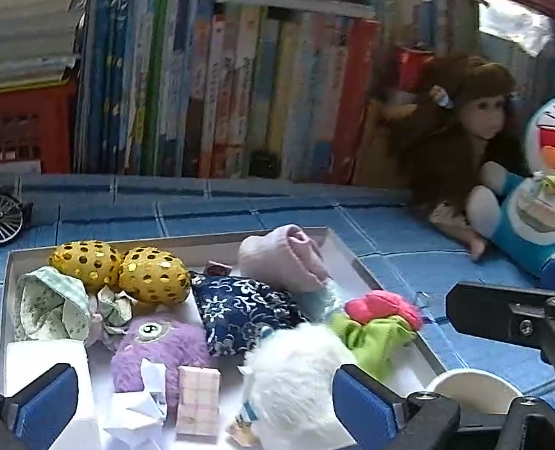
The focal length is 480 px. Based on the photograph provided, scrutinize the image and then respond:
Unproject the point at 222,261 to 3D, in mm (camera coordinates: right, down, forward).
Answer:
(-50, 33, 432)

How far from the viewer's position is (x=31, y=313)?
292 millimetres

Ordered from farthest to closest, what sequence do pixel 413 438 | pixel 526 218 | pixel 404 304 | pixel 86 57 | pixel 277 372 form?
pixel 526 218 > pixel 86 57 > pixel 404 304 > pixel 277 372 > pixel 413 438

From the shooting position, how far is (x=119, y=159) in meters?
0.522

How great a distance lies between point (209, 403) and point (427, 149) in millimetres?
430

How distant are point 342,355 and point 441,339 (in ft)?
0.490

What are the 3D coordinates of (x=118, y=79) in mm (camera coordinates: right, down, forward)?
(-166, -158, 476)

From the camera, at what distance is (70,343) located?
25.4 cm

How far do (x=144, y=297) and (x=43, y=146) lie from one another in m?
0.245

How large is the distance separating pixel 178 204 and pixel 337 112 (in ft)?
0.825

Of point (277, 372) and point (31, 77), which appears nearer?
point (277, 372)

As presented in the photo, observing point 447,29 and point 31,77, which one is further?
point 447,29

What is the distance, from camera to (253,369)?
0.279 metres

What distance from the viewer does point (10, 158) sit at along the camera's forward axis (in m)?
0.451

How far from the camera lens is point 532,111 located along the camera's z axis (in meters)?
0.590

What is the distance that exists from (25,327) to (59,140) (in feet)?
0.827

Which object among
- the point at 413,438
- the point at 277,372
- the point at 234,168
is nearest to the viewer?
the point at 413,438

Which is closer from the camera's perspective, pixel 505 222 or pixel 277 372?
pixel 277 372

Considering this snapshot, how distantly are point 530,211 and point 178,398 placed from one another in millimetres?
448

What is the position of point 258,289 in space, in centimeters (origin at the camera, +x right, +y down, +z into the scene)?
(-1.4, 4.7, 35.2)

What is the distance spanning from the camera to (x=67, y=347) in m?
0.250

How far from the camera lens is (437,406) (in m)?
0.095

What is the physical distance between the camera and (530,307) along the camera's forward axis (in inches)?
5.22
